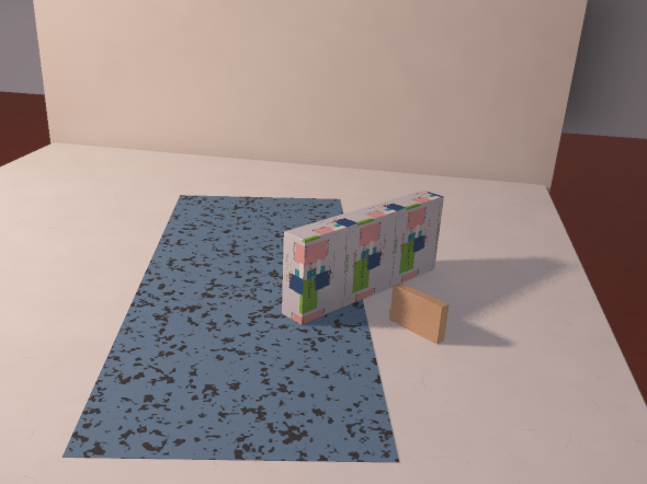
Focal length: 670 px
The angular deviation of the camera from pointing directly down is 67°.
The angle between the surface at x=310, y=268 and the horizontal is 90°.
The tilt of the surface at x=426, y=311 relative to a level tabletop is 90°.
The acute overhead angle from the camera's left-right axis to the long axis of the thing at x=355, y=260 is 44°.
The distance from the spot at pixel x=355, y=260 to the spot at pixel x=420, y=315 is 3.8 inches.
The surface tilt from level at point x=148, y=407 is 0°.
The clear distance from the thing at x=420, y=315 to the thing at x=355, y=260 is 2.0 inches.
